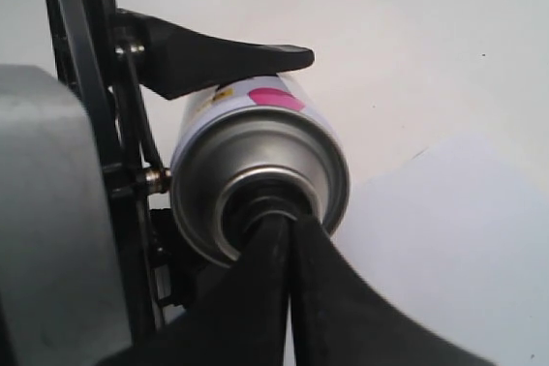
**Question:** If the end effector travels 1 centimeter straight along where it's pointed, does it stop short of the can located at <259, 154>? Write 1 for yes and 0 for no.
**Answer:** 1

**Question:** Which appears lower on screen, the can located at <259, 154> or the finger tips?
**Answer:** the finger tips

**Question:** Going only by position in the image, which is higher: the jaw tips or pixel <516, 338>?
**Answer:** the jaw tips

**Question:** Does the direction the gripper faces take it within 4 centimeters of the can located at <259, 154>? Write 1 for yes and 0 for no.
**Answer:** 1

